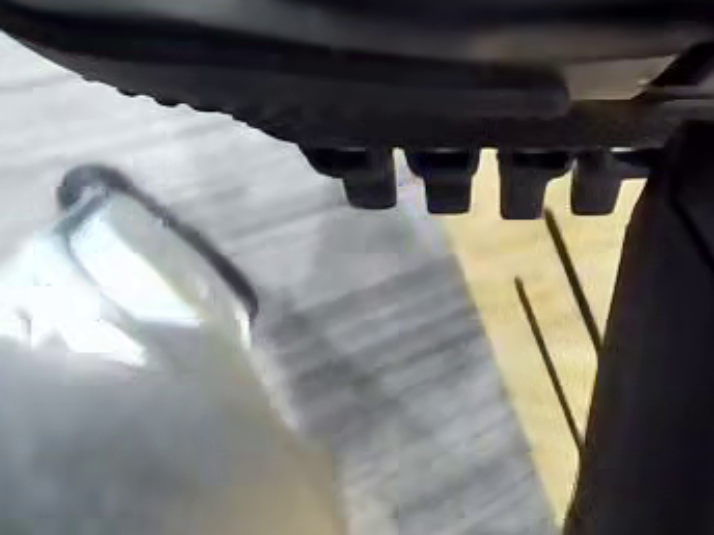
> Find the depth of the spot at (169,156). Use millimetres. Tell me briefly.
619 mm or so.
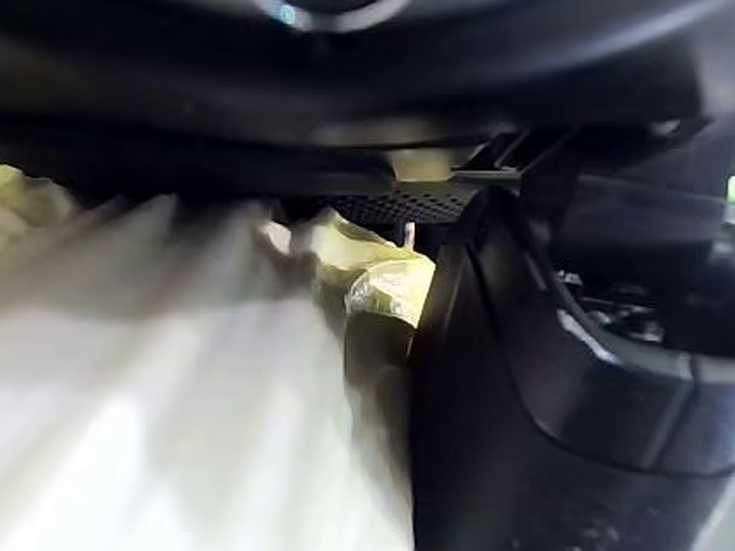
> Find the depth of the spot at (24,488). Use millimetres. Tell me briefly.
42 mm or so.
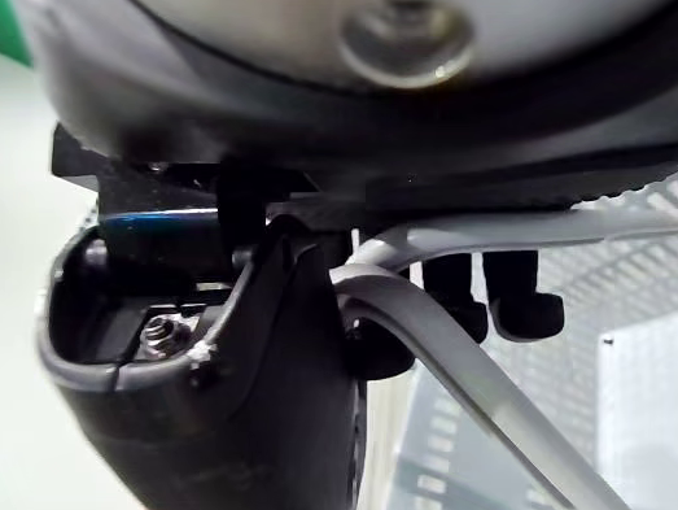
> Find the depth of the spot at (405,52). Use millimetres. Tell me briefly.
46 mm or so.
